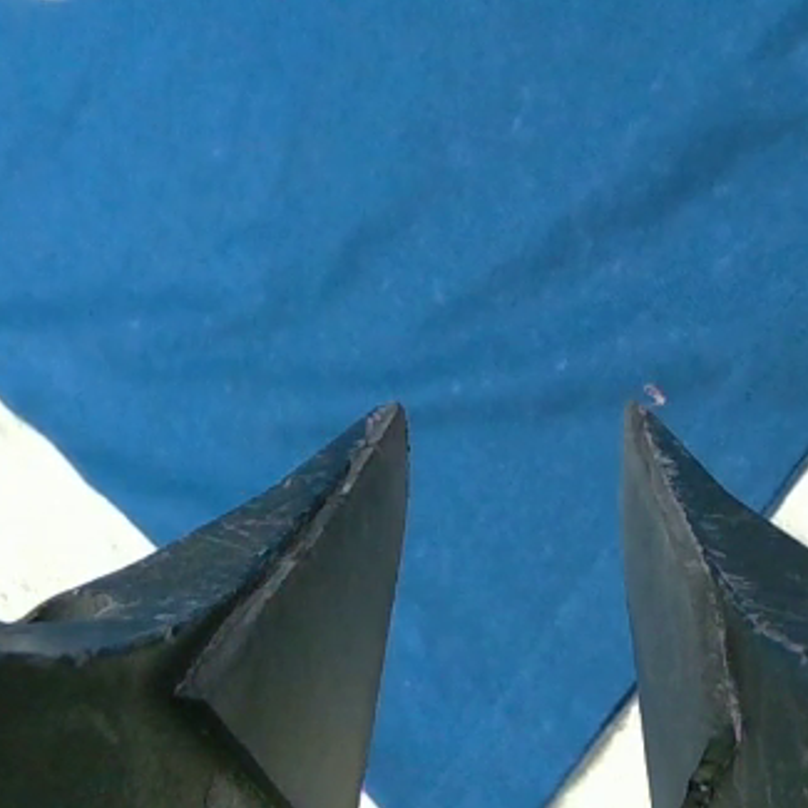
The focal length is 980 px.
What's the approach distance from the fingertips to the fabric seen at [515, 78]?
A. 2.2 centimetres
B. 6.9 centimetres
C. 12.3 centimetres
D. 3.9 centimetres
C. 12.3 centimetres

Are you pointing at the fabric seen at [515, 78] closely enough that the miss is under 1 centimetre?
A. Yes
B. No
B. No

